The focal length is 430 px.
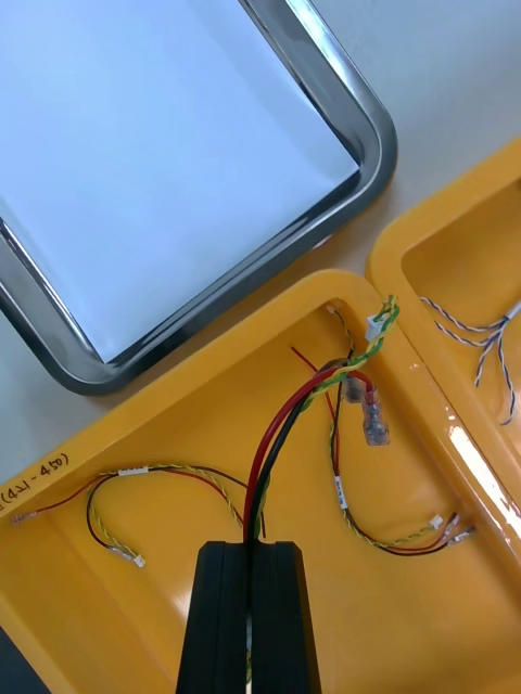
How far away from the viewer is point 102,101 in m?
0.275

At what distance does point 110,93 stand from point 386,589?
1.278 ft

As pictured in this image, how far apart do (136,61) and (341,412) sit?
10.39 inches

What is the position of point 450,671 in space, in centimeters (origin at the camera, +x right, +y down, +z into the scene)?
(14.7, 23.9, 31.1)

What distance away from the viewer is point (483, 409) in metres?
0.219

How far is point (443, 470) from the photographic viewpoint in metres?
0.284

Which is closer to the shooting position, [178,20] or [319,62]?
[319,62]

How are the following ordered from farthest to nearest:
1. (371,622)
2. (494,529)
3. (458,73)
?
1. (371,622)
2. (458,73)
3. (494,529)

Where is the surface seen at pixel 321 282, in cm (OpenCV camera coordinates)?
(3.5, -3.2, 21.5)

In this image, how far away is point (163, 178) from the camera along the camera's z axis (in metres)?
0.278

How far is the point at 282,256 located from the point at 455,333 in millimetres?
123

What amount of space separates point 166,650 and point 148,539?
0.317 feet

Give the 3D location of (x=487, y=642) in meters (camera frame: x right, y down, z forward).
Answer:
(0.170, 0.213, 0.305)

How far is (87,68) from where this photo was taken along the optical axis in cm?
27.3

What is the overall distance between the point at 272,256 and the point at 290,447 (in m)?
0.132

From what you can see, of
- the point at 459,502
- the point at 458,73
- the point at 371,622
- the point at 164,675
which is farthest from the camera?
the point at 164,675

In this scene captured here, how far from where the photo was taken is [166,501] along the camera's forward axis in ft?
1.033

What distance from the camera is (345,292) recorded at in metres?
0.215

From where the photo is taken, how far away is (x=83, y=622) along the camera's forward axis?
0.303m

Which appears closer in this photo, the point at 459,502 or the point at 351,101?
the point at 351,101

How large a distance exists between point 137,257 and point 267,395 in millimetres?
128

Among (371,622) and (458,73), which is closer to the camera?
(458,73)

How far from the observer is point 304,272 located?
0.280 meters
